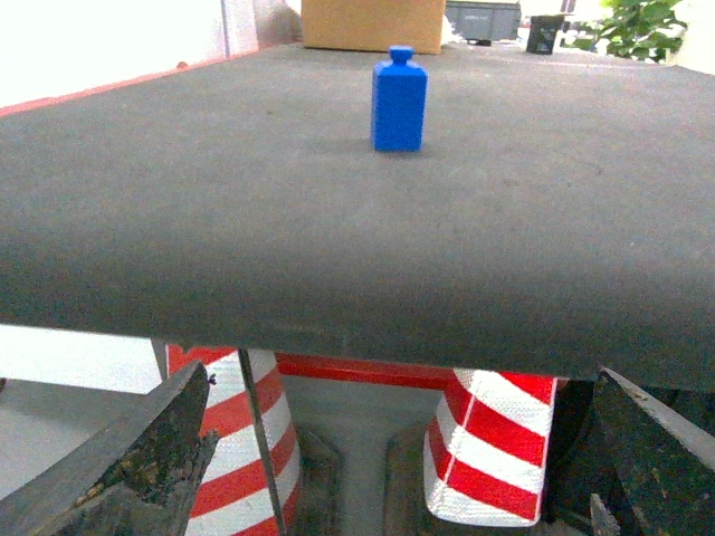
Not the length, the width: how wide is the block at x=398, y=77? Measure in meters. 0.049 m
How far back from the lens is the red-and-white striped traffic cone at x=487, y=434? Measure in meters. 0.761 m
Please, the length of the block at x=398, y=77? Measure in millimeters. 93 mm
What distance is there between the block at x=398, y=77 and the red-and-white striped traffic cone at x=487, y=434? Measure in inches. 23.8 in
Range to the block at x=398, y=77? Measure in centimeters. 40.3 cm
